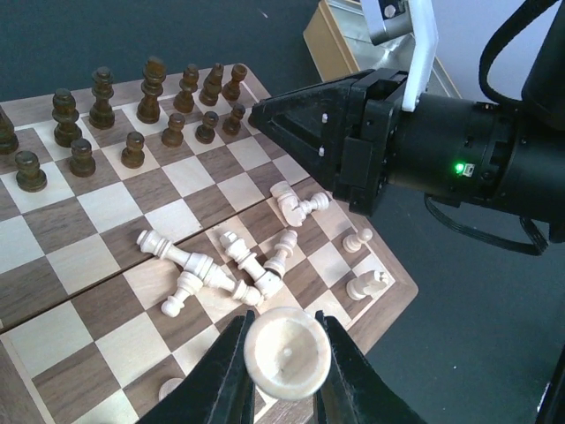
Query: Please tell me the depth of the pale knight near column 366, row 284 as seen from the camera.
Result: approximately 26.0 cm
Query: Which is at a greater distance from the camera, point column 71, row 46 or point column 301, row 86?
Result: point column 301, row 86
Query: Tell me how far it is between point column 301, row 86 and the pale knight near column 366, row 284.
Result: approximately 27.0 cm
Query: Roughly how far is point column 26, row 354 from point column 253, row 332 in the actual scene?
Result: approximately 17.0 cm
Query: Can you tell how far point column 26, row 354 is from the camera?
Result: approximately 17.4 cm
Query: Of the two, point column 516, row 259 and point column 253, row 332, which one is farther back?
Result: point column 516, row 259
